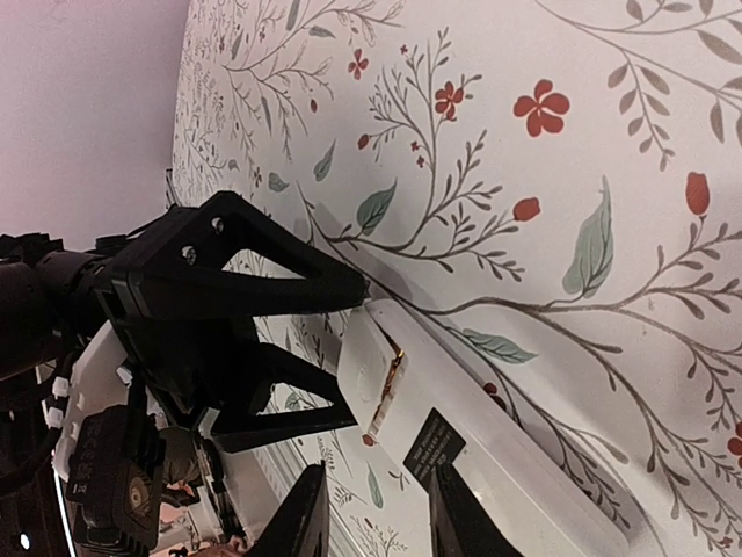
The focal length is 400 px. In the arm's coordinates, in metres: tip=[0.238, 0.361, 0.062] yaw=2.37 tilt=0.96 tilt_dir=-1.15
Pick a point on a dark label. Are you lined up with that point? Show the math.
Dark label: pixel (438, 443)
Spot straight below the gripper: (467, 436)
Offset right in the image ≈ -0.013 m
Offset up in the image ≈ -0.008 m
Image right, in the arm's axes = (cos(yaw), sin(yaw)) = (cos(2.37), sin(2.37)) = (-0.717, 0.697)
Image up, in the arm's axes = (-sin(yaw), cos(yaw)) = (-0.697, -0.717)
Move = offset right × image right + offset up × image up = -0.013 × (-0.717, 0.697) + (-0.008) × (-0.697, -0.717) = (0.015, -0.003) m
Target = tip + move = (0.238, 0.361) + (0.015, -0.003) = (0.253, 0.358) m
Distance to move = √(0.015² + (-0.003)²) = 0.015 m
Lined up (within 0.02 m)? 0.015 < 0.02, so yes
